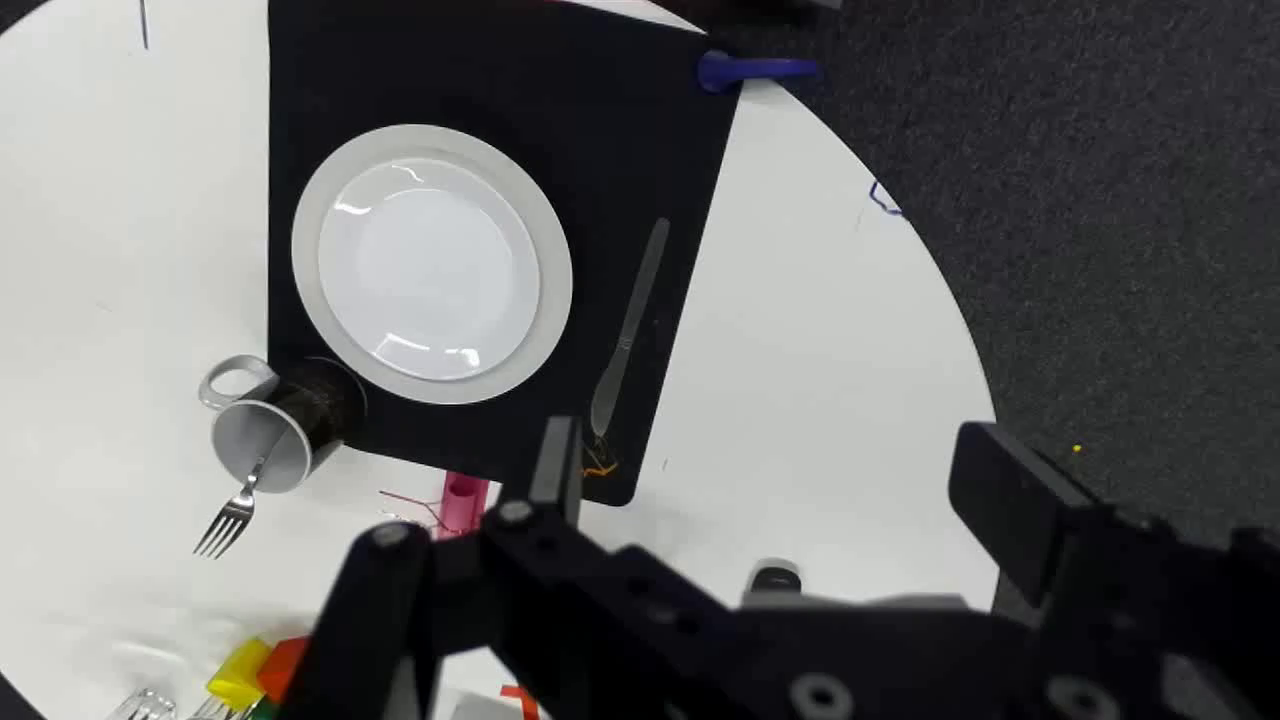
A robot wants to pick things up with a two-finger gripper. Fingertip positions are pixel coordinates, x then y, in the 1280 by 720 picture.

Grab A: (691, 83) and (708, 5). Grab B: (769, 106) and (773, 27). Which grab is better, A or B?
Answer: B

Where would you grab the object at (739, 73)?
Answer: [[751, 96], [759, 43]]

